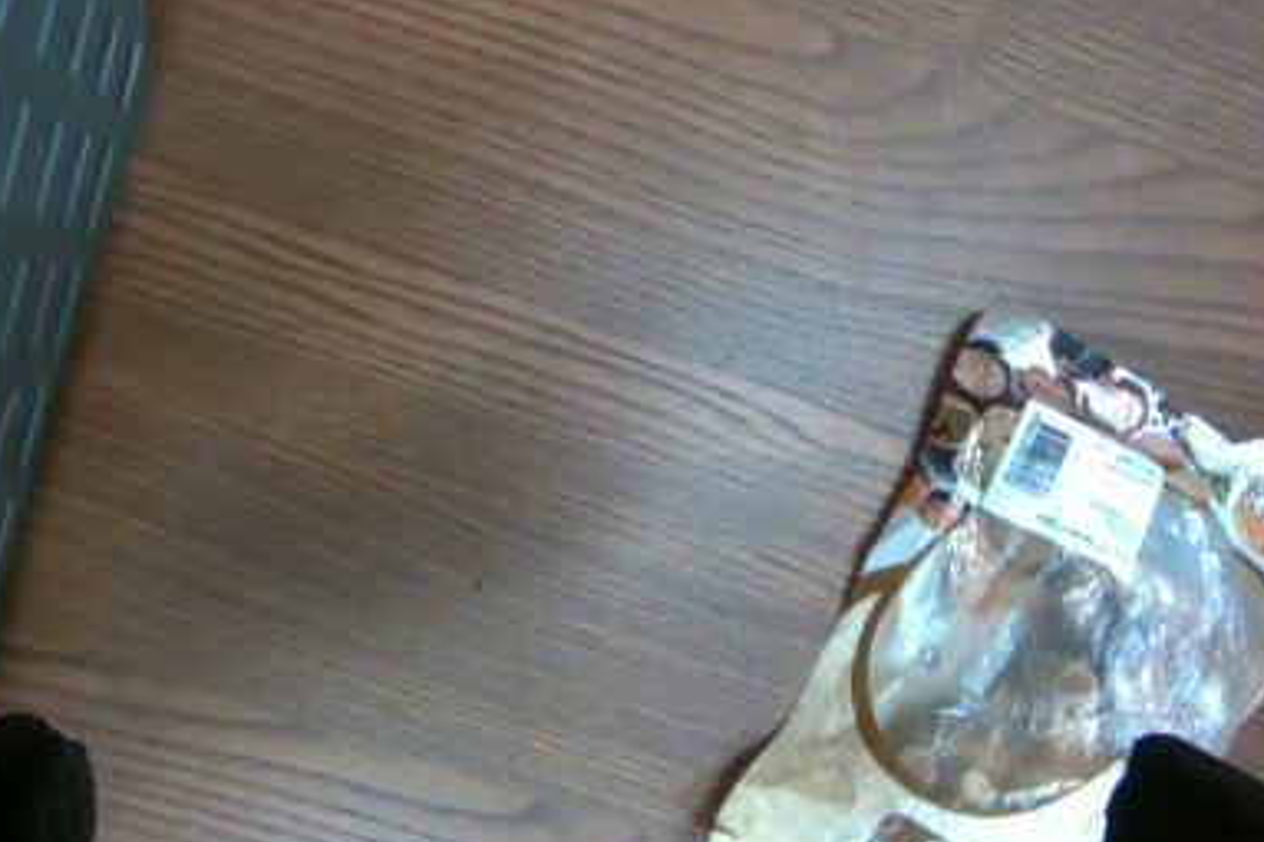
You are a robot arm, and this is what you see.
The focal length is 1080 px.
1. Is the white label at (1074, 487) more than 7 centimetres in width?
Nope
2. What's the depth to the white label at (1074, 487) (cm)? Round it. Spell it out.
Thirty-five centimetres
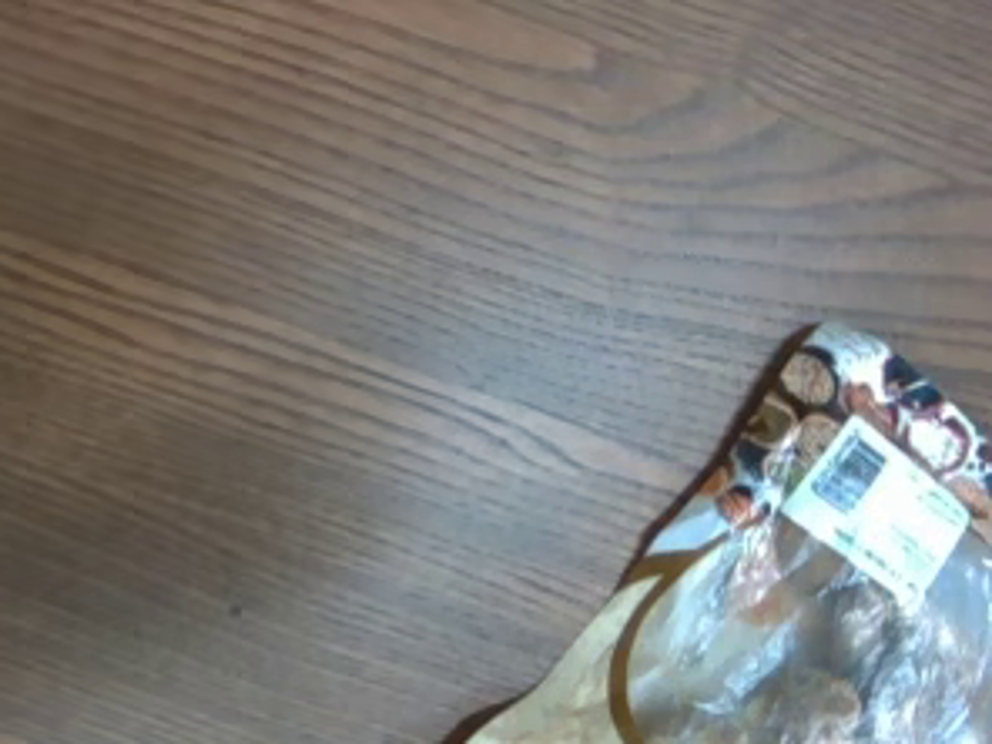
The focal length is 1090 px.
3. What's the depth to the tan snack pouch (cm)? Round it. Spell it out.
Thirty-four centimetres
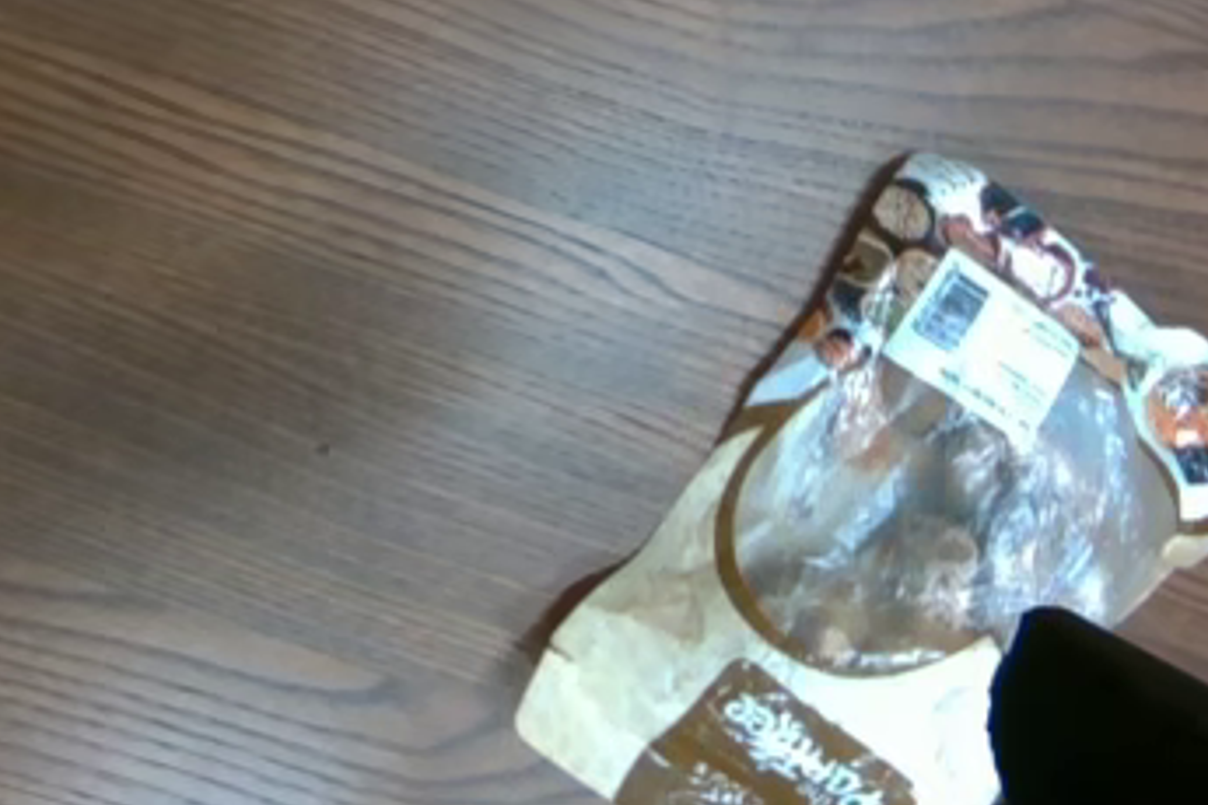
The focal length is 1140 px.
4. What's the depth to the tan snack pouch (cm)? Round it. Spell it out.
Thirty-four centimetres
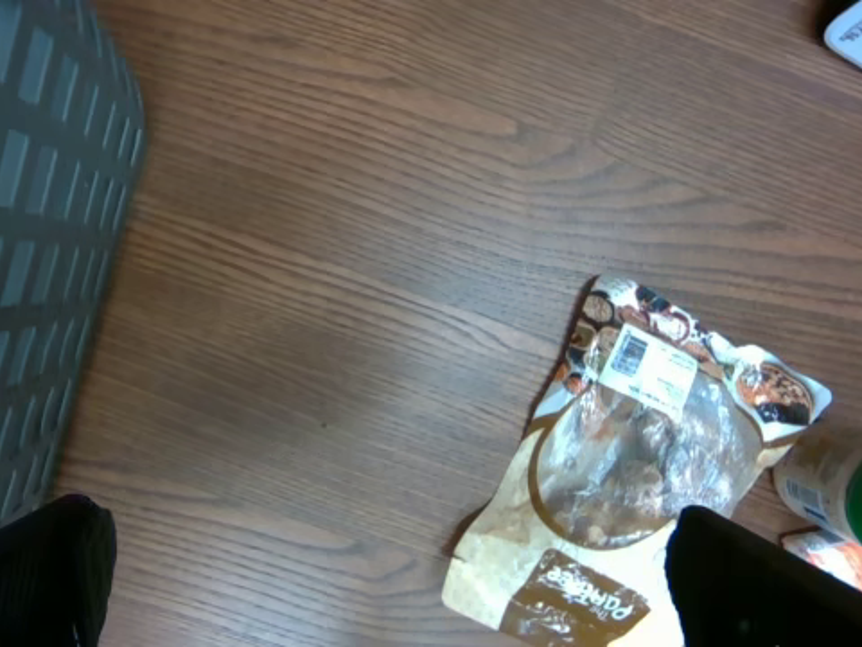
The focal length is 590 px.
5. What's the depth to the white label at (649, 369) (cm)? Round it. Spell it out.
Thirty-five centimetres
